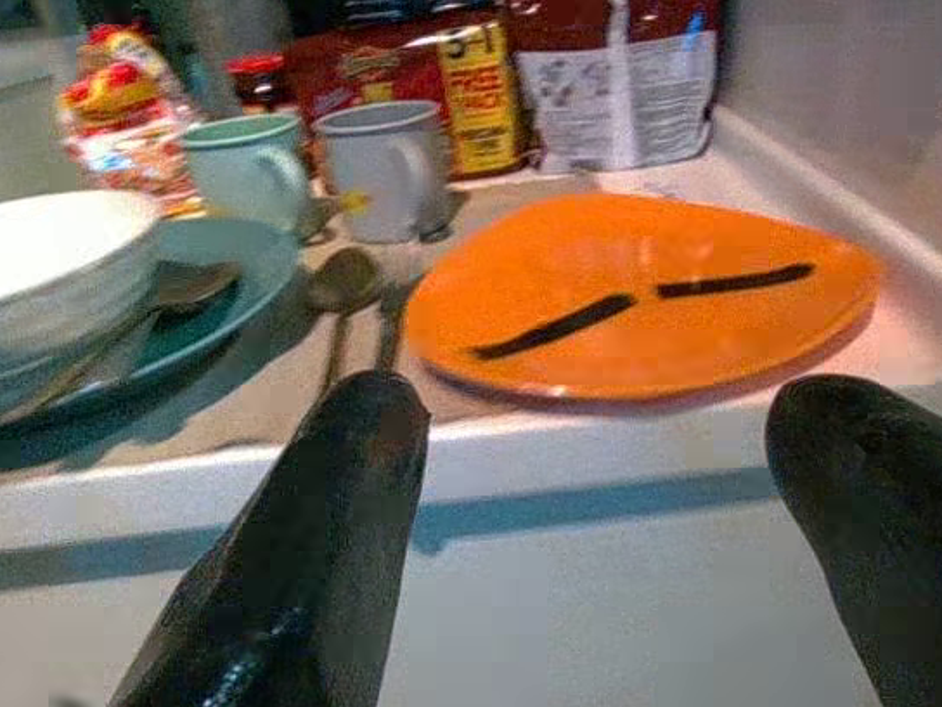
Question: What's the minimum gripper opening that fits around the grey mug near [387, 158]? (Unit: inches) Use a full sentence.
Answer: Width-wise, the grey mug near [387, 158] comes in at 2.9in.

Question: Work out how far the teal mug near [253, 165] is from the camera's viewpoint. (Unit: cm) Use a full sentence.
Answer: The camera is separated from the teal mug near [253, 165] by 43.6cm.

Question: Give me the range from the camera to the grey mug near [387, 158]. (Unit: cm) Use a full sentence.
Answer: Along the camera's viewing axis, the grey mug near [387, 158] is 42.9cm out.

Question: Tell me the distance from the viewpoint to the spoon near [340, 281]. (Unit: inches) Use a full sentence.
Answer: Looking through the camera, the spoon near [340, 281] is about 15.3in away.

